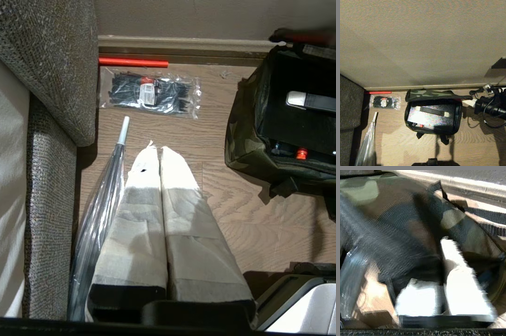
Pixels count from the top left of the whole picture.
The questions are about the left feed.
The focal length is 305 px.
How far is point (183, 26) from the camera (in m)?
0.61
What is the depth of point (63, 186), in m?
0.45
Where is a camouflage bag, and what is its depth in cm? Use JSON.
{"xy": [252, 144], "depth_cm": 53.6}
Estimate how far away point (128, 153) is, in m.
0.68
